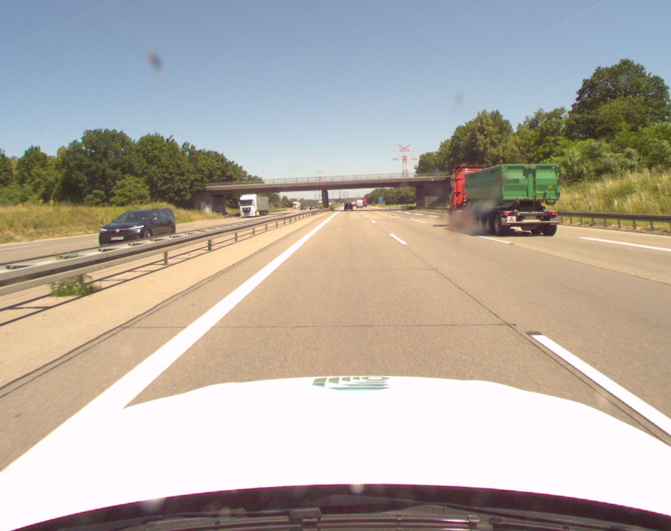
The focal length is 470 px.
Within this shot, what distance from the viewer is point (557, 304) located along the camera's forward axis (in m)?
7.03

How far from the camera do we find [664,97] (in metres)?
64.3

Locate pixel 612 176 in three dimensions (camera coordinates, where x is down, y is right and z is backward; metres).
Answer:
(-6.82, 21.61, -35.58)

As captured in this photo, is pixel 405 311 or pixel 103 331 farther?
pixel 405 311

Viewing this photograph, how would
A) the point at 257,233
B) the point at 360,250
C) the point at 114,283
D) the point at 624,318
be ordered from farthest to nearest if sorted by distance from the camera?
1. the point at 257,233
2. the point at 360,250
3. the point at 114,283
4. the point at 624,318

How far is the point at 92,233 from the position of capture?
4665 cm

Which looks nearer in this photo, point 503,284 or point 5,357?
point 5,357

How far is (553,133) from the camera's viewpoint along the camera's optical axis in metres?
71.0

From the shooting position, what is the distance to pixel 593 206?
30.4 m

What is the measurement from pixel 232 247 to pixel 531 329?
1332cm

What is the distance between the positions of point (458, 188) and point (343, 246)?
13.6 m

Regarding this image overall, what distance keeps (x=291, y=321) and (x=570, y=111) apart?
253ft

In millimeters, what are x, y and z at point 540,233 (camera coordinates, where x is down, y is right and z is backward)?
(-1497, 9541, -21618)

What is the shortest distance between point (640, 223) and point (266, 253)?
65.6ft

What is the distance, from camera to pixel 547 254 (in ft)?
43.0

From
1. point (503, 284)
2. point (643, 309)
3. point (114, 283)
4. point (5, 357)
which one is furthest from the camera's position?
point (114, 283)

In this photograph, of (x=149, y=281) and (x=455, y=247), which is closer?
(x=149, y=281)

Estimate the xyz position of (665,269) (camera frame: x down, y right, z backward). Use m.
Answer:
(0.07, 7.09, -10.05)

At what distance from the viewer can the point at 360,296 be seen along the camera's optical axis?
7791 mm

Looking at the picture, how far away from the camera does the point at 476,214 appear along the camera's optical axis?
24589 mm

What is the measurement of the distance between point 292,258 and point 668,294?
881 centimetres

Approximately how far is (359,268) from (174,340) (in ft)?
20.4

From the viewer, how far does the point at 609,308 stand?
6.67 meters
